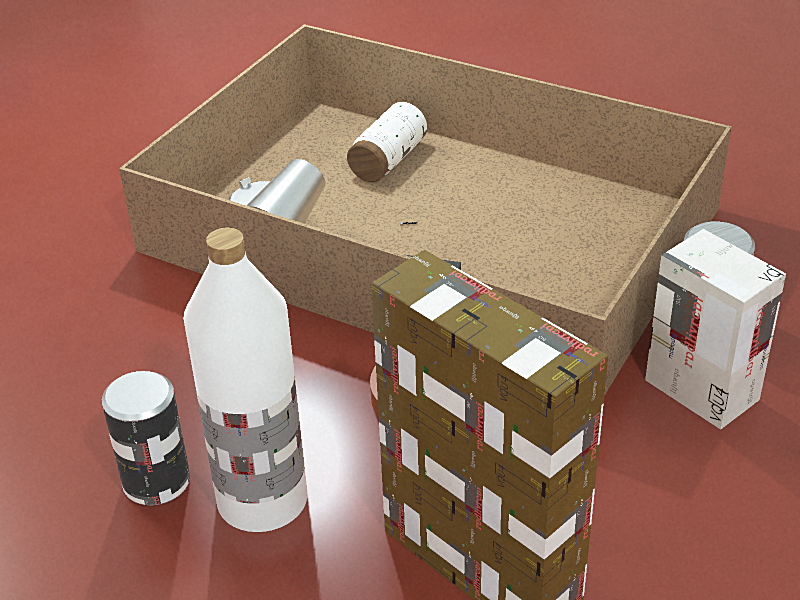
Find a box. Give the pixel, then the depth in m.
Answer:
[485, 433], 0.975 m

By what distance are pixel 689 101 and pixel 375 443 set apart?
785mm

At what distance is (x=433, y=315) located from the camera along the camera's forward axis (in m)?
0.958

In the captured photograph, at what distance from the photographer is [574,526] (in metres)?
1.013

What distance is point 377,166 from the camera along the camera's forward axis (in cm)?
160.1

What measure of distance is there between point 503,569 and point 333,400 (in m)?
0.333

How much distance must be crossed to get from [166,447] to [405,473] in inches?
9.26

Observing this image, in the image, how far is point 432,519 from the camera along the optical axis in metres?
1.102

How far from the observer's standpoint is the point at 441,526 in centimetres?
109.6

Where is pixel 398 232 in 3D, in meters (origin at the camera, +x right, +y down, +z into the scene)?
(-0.002, -0.083, 1.544)

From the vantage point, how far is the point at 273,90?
1698 millimetres

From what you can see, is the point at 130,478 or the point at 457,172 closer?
the point at 130,478

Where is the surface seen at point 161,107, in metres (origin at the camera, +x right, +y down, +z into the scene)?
(-0.341, -0.275, 1.799)

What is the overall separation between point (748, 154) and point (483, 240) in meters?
0.402

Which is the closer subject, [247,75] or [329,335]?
[329,335]

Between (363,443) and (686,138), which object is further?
(686,138)

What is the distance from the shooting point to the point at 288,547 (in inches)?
46.07

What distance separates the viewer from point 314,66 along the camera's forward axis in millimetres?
1755
